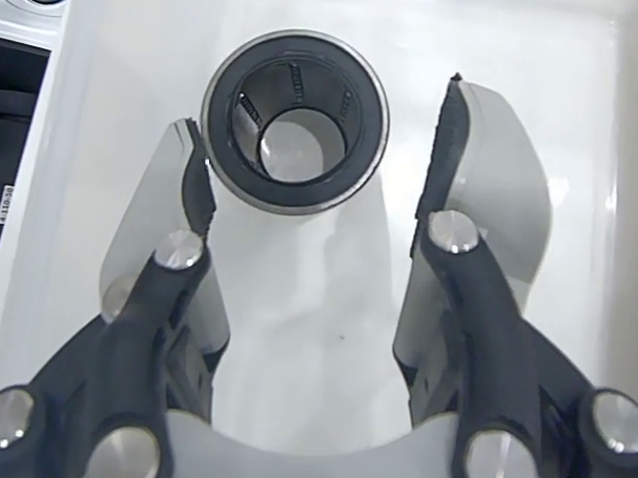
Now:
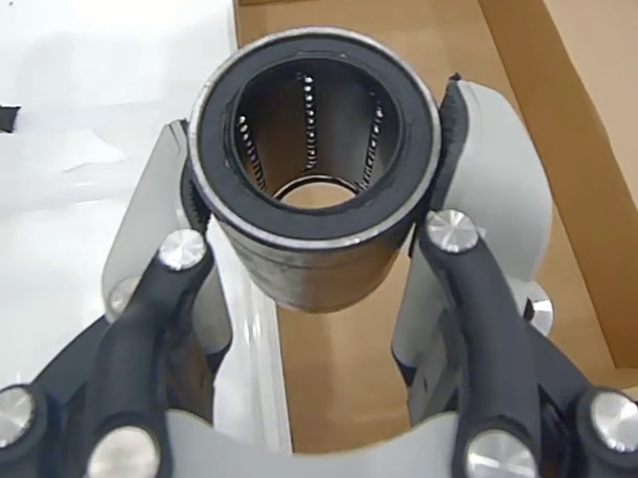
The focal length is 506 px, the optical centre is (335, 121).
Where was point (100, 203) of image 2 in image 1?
[416, 2]
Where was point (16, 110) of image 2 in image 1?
out of view
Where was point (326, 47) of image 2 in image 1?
moved
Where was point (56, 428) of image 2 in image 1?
on the gripper
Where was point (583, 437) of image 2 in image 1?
on the gripper
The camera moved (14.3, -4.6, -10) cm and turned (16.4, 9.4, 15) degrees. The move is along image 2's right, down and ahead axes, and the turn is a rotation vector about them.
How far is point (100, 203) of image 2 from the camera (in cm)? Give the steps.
In image 1: (416, 2)
Lens distortion: small
Corrected for the turn = (416, 2) rotated by (-16.4, -9.4, -15) degrees = (318, 143)
Disparity in x = 318 - 100 = 218 px
Pixels from centre = 318 - 335 = -17 px
Depth = (focal length × move right - pixels from centre × move ahead) / disparity = (506 × 14.3 - (-17) × (-10)) / 218 = (7235.8 - 170) / 218 = 7065.8 / 218 = 32.4 cm
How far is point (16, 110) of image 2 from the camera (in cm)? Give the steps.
In image 1: out of view, so can't triangulate
Estimated depth ≈ 23.9 cm
